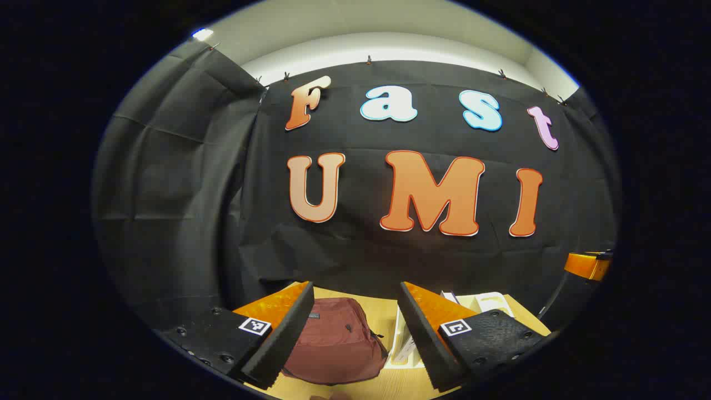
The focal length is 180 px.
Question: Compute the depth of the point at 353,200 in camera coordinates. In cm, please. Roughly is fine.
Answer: 66 cm

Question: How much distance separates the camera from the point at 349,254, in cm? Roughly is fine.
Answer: 70 cm

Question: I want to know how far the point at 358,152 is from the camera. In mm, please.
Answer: 644 mm

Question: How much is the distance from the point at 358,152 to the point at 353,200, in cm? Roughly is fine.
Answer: 21 cm

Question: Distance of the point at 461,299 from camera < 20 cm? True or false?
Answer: false

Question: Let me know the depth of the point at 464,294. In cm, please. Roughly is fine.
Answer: 60 cm

